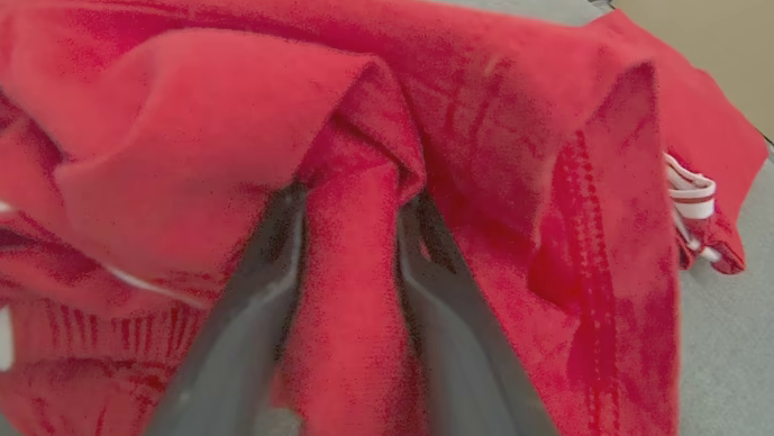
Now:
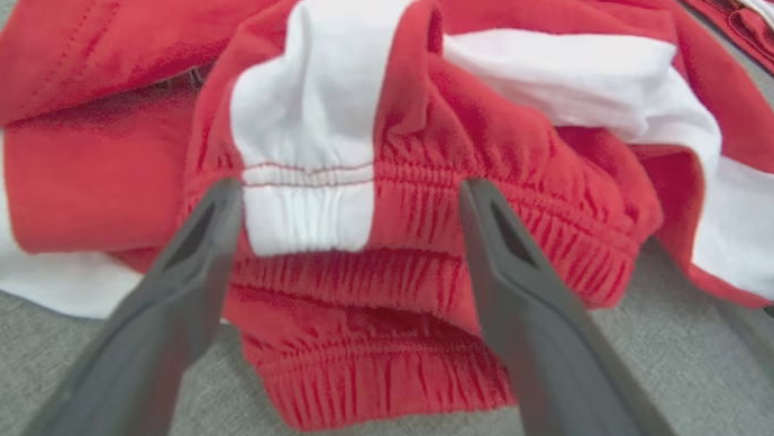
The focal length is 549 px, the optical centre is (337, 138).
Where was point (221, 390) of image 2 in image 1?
out of view
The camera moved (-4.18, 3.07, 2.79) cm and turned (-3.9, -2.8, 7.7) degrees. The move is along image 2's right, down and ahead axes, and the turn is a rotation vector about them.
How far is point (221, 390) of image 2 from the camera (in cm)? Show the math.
Match in image 1: out of view, so can't triangulate
Estimated depth ≈ 13.2 cm
